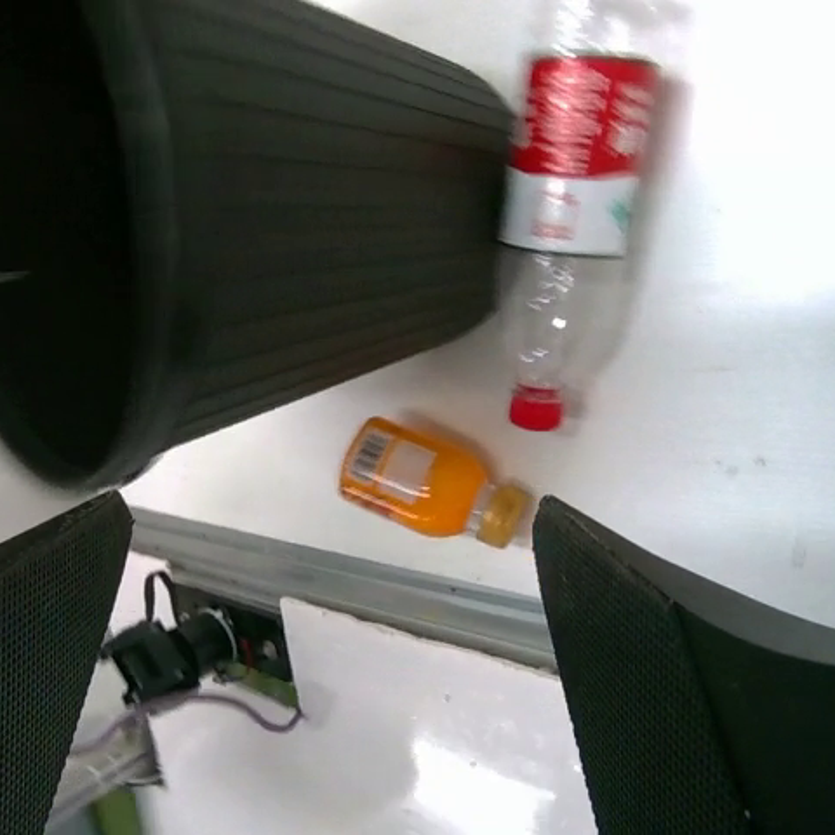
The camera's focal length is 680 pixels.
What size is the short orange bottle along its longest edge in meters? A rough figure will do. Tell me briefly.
Approximately 0.12 m.
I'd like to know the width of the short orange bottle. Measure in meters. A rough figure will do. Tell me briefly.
Just about 0.06 m.
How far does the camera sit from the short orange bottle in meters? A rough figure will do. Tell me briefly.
0.44 m from the camera.
